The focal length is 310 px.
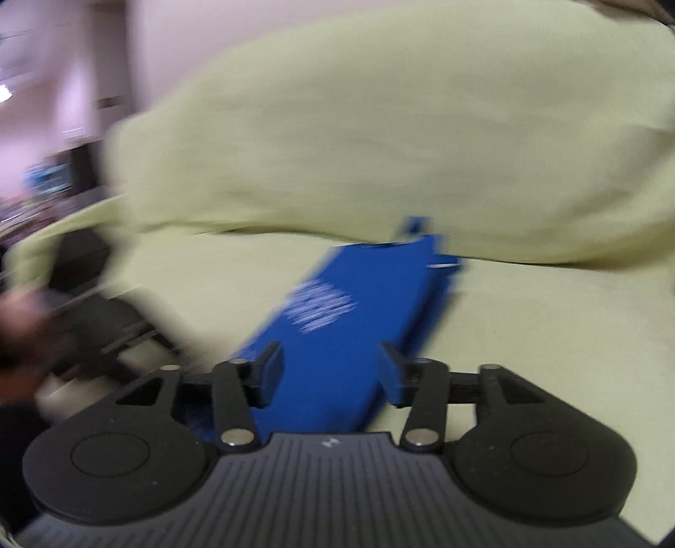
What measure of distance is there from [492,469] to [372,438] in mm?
26

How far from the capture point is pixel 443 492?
0.144ft

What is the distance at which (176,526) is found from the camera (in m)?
0.03

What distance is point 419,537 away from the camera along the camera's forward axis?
3.6 cm

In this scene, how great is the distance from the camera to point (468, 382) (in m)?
0.09

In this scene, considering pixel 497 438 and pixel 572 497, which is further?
pixel 497 438

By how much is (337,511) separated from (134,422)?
49mm

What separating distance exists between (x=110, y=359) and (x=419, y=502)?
25.0 cm

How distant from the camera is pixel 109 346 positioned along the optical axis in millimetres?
199

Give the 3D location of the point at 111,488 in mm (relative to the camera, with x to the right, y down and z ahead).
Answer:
(-42, 37, 36)

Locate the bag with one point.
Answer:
(350,320)

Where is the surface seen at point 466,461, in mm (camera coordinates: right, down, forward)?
(24, 34, 50)

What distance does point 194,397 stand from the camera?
0.08 meters

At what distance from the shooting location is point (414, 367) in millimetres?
100

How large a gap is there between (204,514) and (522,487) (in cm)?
5.5

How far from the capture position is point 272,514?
39 mm

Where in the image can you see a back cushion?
(379, 135)

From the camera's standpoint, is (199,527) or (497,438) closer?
(199,527)
